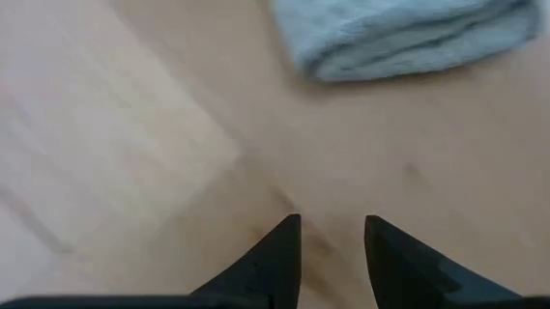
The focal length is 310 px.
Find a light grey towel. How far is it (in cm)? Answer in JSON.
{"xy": [355, 40], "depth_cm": 11.1}
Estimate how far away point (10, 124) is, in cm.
10.8
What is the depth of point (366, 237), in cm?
10.4
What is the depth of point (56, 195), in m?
0.109
